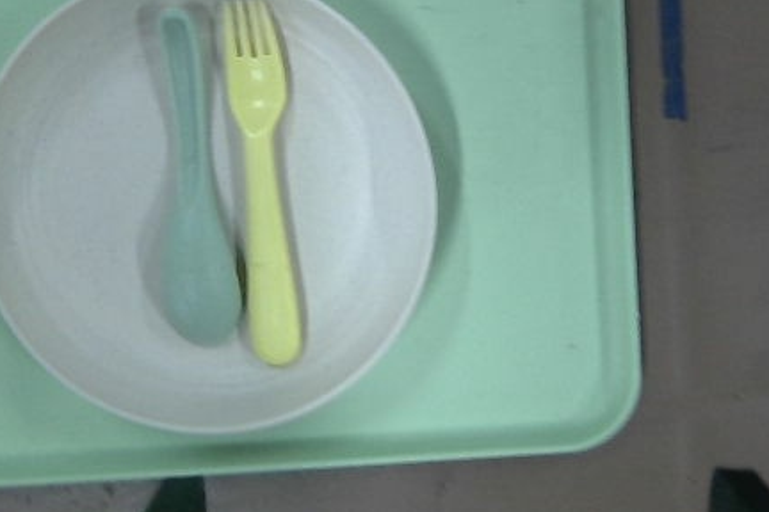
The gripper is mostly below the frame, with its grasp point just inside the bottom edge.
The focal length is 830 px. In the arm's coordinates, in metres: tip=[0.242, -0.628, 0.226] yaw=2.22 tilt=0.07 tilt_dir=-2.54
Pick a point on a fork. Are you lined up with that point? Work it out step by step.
Fork: pixel (251, 45)
Where the gripper would land: (421, 309)
Error right in the image ≈ -0.071 m
Error up in the image ≈ 0.119 m
Image right, in the arm's axes = (cos(yaw), sin(yaw)) = (cos(2.22), sin(2.22)) = (-0.605, 0.797)
Image up, in the arm's axes = (-sin(yaw), cos(yaw)) = (-0.797, -0.605)
Move = error right × image right + error up × image up = -0.071 × (-0.605, 0.797) + 0.119 × (-0.797, -0.605) = (-0.052, -0.129) m
New position = tip + move = (0.242, -0.628) + (-0.052, -0.129) = (0.190, -0.757) m
Length of the move = √((-0.052)² + (-0.129)²) = 0.139 m
Lined up (within 0.02 m)? 0.139 ≥ 0.02, so no
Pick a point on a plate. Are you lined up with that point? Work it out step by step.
Plate: pixel (70, 169)
Where the gripper would land: (421, 309)
Error right in the image ≈ -0.154 m
Error up in the image ≈ 0.068 m
Image right, in the arm's axes = (cos(yaw), sin(yaw)) = (cos(2.22), sin(2.22)) = (-0.605, 0.797)
Image up, in the arm's axes = (-sin(yaw), cos(yaw)) = (-0.797, -0.605)
Move = error right × image right + error up × image up = -0.154 × (-0.605, 0.797) + 0.068 × (-0.797, -0.605) = (0.039, -0.164) m
New position = tip + move = (0.242, -0.628) + (0.039, -0.164) = (0.281, -0.792) m
Length of the move = √(0.039² + (-0.164)²) = 0.169 m
Lined up (within 0.02 m)? 0.169 ≥ 0.02, so no
